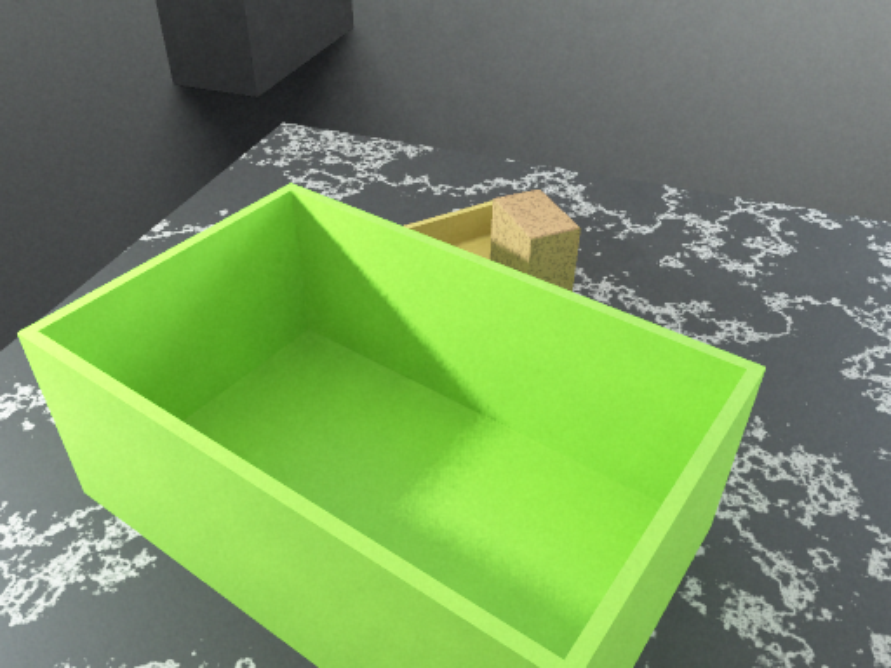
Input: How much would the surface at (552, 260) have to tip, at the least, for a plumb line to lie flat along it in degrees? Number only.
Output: 0
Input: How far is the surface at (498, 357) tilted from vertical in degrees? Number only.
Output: 0
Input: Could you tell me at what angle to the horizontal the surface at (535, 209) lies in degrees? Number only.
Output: 0
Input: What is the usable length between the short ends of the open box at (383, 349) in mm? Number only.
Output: 304
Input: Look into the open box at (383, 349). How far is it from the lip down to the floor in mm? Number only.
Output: 117
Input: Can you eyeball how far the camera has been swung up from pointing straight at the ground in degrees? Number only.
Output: 51
